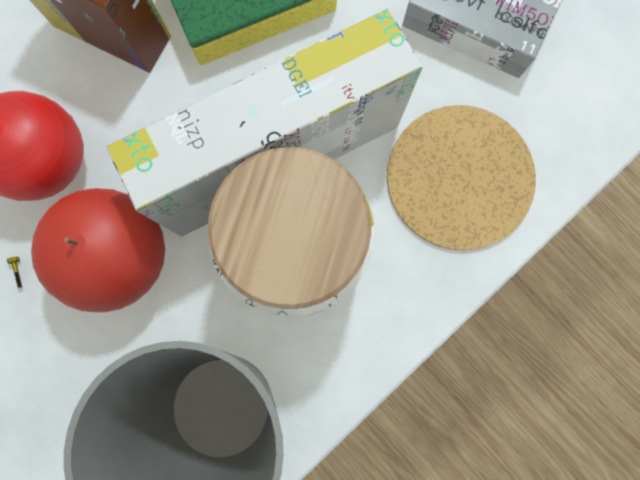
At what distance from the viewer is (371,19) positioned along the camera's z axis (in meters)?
0.268

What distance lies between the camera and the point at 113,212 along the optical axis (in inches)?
11.14

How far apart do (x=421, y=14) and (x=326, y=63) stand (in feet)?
0.361

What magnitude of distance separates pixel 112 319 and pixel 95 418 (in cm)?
10.8

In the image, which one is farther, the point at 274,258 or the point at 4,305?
the point at 4,305

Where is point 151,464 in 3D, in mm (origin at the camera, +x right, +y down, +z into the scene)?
(-86, 115, 275)

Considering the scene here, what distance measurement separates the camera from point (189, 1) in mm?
331

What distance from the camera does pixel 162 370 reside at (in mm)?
276

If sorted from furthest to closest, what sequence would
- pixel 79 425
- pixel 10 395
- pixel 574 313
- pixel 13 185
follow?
pixel 574 313
pixel 10 395
pixel 13 185
pixel 79 425

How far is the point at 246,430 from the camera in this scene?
0.320 metres

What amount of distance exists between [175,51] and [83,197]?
128 millimetres

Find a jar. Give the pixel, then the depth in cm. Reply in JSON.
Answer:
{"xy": [290, 231], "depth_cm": 24.5}

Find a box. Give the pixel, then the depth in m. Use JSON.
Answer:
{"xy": [268, 113], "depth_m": 0.261}

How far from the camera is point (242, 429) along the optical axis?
320 millimetres

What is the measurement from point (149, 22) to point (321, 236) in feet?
0.606

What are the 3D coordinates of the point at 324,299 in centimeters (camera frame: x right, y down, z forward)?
(0.2, 2.7, 24.2)

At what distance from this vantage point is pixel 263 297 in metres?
0.241

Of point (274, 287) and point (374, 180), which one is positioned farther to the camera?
point (374, 180)

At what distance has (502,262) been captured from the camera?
1.110 ft
